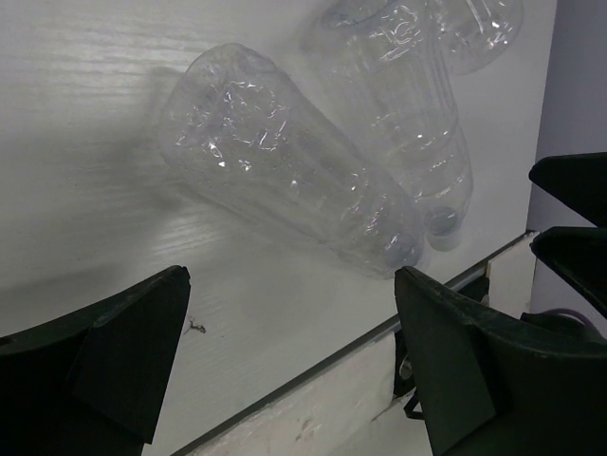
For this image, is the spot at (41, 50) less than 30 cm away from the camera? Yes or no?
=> yes
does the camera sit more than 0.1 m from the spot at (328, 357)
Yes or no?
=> yes
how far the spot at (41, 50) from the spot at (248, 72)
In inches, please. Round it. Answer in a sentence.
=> The distance separating the spot at (41, 50) and the spot at (248, 72) is roughly 4 in.
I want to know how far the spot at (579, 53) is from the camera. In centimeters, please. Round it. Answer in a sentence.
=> The camera is separated from the spot at (579, 53) by 51 cm.
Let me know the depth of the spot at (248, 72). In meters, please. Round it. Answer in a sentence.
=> The depth of the spot at (248, 72) is 0.19 m.
